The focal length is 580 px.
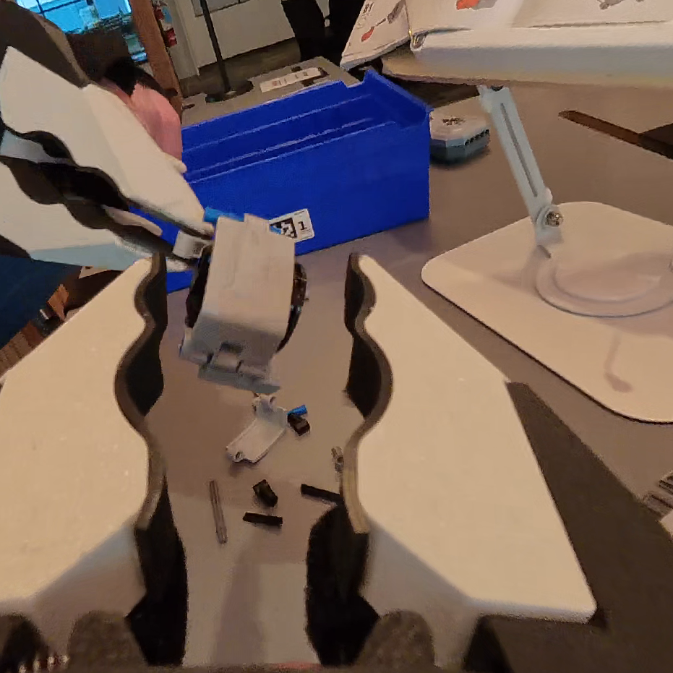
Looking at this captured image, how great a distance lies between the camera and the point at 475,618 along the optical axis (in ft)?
0.217

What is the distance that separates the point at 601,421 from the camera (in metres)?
0.332

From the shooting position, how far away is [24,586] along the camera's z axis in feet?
0.197

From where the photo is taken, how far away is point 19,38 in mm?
186

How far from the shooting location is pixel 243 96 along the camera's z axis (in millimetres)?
2500

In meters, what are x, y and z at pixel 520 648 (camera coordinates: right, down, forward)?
(0.018, 0.031, 0.063)

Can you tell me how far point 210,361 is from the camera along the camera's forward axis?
0.160 m

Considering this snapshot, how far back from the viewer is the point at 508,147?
1.380 feet

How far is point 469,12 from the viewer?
0.340 meters

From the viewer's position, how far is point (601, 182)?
0.550m
